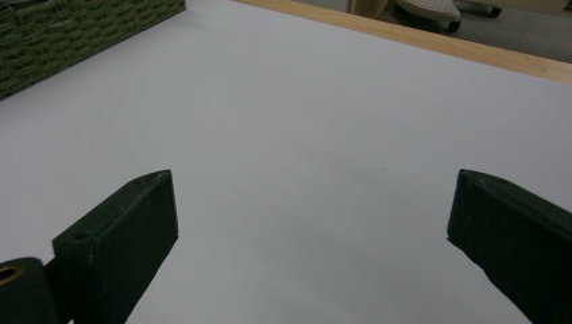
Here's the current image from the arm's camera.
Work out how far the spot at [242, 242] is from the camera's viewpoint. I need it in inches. about 8.5 inches
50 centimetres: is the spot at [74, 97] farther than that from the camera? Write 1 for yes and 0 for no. 0
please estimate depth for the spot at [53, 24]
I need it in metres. about 0.351 metres
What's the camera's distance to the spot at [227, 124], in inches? about 11.7 inches
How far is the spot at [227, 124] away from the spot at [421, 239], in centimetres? about 20.3 centimetres
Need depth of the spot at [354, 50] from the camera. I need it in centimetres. about 38.3 centimetres
